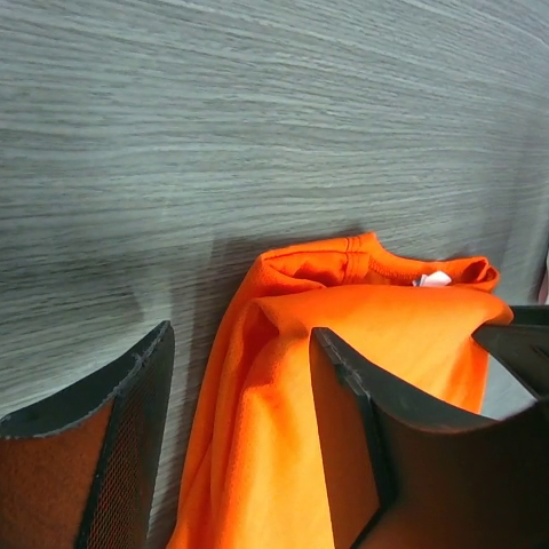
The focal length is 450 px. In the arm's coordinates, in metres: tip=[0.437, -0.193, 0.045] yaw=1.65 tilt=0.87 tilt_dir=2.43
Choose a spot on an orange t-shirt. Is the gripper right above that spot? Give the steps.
Orange t-shirt: pixel (257, 491)
Where the gripper would land: (195, 307)
Offset right in the picture ≈ 0.003 m
Offset up in the picture ≈ -0.065 m
Picture right, in the arm's axes = (cos(yaw), sin(yaw)) = (cos(1.65), sin(1.65)) = (-0.079, 0.997)
Picture up, in the arm's axes = (-sin(yaw), cos(yaw)) = (-0.997, -0.079)
Move = offset right × picture right + offset up × picture up = 0.003 × (-0.079, 0.997) + (-0.065) × (-0.997, -0.079) = (0.065, 0.008) m
Target = tip + move = (0.437, -0.193) + (0.065, 0.008) = (0.502, -0.185) m
Distance to move = √(0.065² + 0.008²) = 0.065 m
Lined up (within 0.02 m)? 0.065 ≥ 0.02, so no
